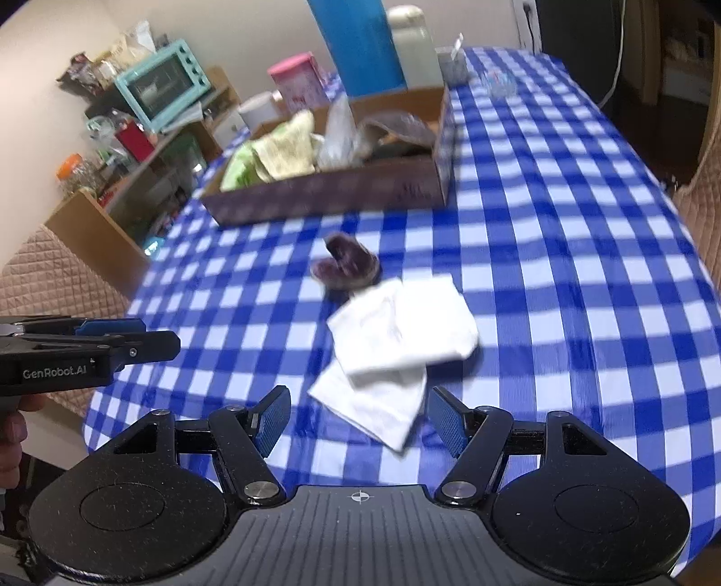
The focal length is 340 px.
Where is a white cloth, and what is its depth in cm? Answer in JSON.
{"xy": [396, 328], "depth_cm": 24.1}
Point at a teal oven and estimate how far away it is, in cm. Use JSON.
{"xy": [163, 84], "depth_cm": 94.5}
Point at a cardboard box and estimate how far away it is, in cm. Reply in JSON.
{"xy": [414, 181], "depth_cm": 32.7}
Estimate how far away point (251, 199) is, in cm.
40.9
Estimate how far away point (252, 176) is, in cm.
43.7
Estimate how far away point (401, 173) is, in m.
0.322
